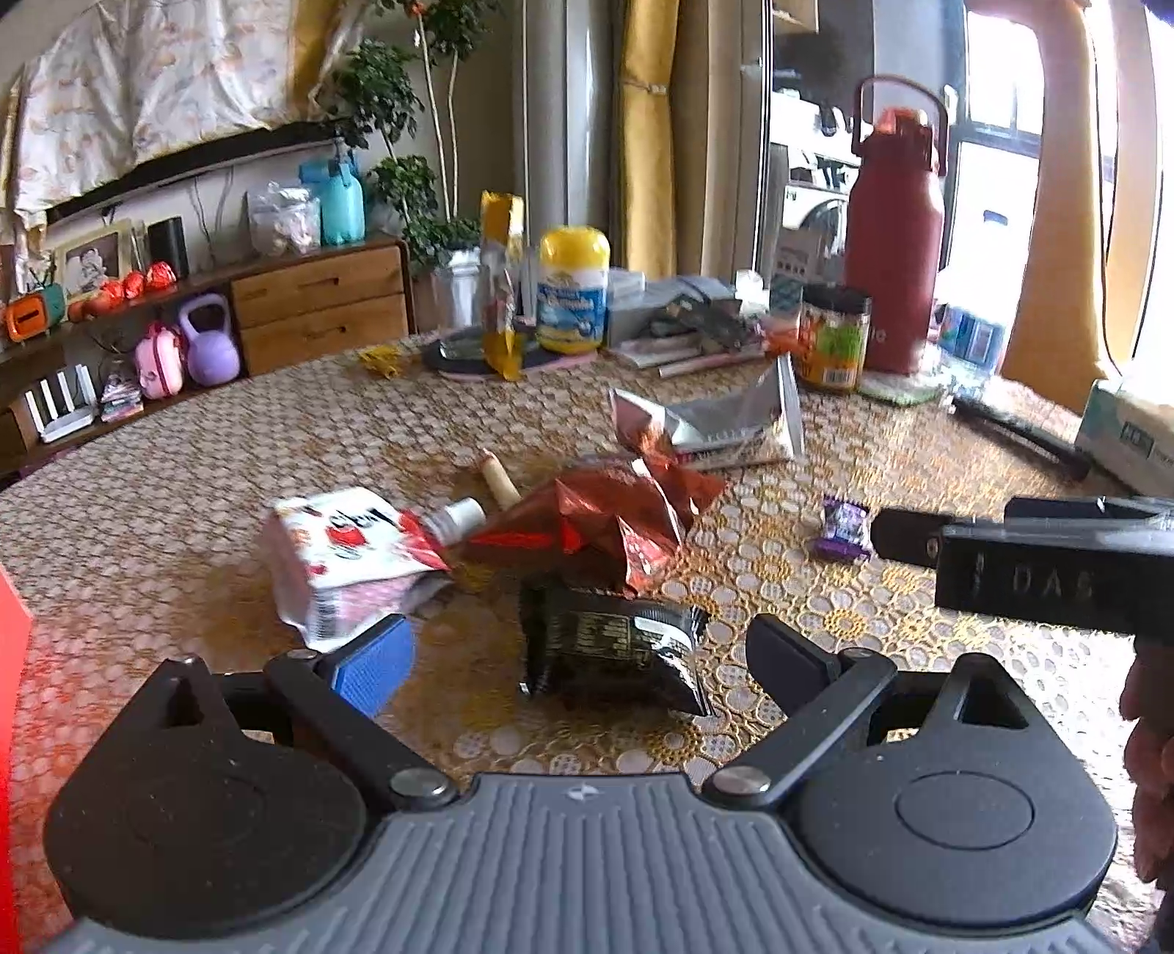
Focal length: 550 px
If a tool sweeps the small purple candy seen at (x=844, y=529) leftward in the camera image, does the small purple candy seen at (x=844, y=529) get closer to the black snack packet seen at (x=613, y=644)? Yes
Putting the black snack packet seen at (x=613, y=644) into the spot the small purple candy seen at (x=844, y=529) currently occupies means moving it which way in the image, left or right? Right
